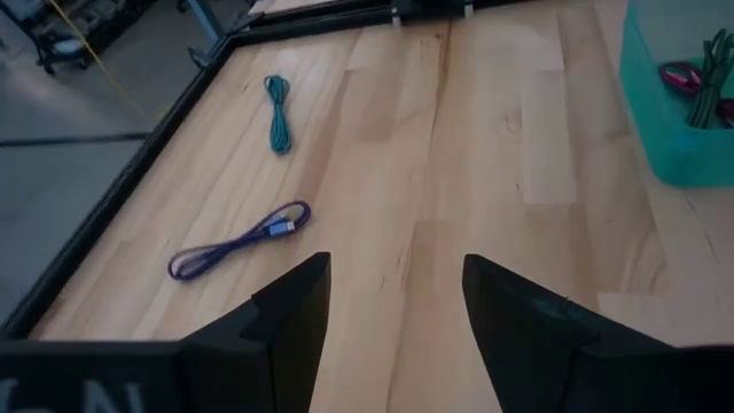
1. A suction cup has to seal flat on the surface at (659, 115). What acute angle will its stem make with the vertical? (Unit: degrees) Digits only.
83
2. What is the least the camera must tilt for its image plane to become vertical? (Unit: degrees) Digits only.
49
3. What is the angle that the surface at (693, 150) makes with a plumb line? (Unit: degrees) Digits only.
3
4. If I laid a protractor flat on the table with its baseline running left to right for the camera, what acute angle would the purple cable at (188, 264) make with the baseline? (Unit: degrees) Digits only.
16
